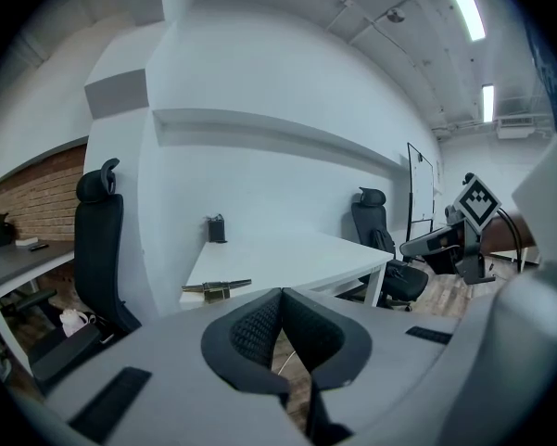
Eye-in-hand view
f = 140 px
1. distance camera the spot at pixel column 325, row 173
Approximately 122.5 cm.
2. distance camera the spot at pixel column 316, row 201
Approximately 121.1 cm.
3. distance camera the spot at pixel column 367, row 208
Approximately 128.9 cm.
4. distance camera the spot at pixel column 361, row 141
Approximately 114.6 cm.
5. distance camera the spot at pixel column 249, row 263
Approximately 55.3 cm.
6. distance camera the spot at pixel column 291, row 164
Approximately 109.5 cm.
